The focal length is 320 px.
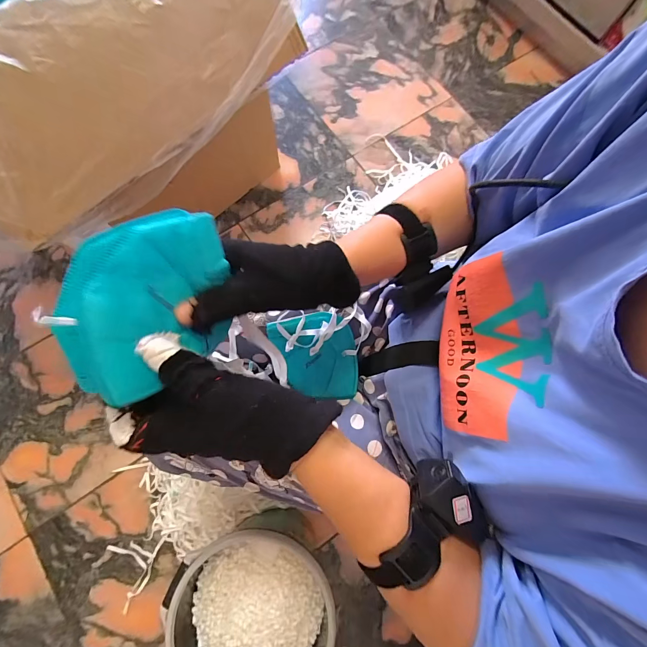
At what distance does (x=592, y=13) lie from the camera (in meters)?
0.961

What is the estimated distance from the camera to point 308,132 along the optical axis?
1.019 metres

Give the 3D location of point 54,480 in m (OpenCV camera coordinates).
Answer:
(-0.633, 0.368, 0.762)

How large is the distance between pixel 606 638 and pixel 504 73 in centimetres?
147.9

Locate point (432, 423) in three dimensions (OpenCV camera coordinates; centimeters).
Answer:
(11.5, 10.5, 34.0)

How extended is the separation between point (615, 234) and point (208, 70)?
53.2cm

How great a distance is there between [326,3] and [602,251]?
4.931 feet

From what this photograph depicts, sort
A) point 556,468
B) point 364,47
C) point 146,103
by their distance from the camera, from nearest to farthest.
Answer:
point 556,468 → point 146,103 → point 364,47

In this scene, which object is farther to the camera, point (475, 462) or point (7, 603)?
point (7, 603)

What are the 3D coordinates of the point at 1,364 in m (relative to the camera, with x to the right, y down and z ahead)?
(-0.815, 0.105, 0.821)

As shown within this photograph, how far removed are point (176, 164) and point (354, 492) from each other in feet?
1.709

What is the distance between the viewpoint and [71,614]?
70.6cm

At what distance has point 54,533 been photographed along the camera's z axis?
29.08 inches

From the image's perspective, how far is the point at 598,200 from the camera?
20.1 cm

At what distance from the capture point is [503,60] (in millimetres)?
1136

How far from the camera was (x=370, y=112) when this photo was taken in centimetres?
105.2

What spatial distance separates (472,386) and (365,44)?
1.328 m

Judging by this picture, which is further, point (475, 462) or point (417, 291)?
point (417, 291)

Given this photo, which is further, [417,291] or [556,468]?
[417,291]

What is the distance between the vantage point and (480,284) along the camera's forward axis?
27.3 cm

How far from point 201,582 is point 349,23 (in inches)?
65.05

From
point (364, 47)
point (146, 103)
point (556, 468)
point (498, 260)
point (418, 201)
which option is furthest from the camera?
point (364, 47)

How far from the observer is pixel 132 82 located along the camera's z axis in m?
0.415
